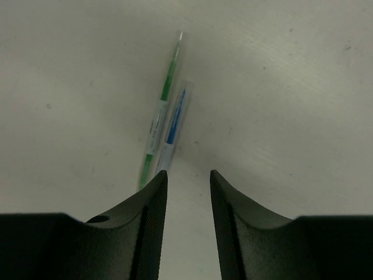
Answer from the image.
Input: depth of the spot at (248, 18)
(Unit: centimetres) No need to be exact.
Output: 16 centimetres.
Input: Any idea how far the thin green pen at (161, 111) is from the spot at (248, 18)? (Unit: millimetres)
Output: 94 millimetres.
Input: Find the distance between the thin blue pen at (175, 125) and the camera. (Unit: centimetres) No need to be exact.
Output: 19 centimetres.
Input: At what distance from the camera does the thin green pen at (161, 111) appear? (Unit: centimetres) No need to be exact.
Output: 19 centimetres.
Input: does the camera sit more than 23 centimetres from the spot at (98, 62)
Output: Nope.
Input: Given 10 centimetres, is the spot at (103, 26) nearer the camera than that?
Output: Nope.
